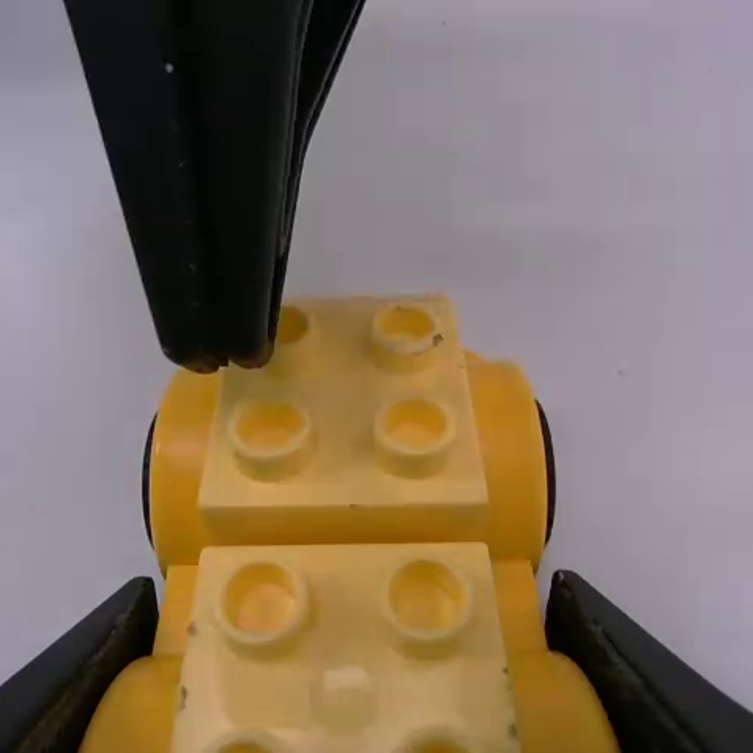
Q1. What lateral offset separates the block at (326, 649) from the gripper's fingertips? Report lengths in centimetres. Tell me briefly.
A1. Best guess: 0.3 cm to the left.

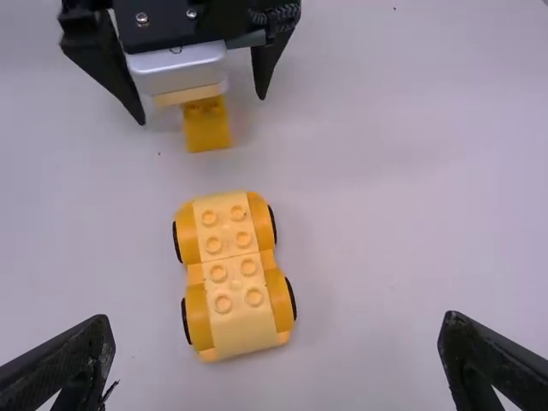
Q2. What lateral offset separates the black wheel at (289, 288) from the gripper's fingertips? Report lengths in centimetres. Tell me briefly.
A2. Best guess: 0.7 cm to the right.

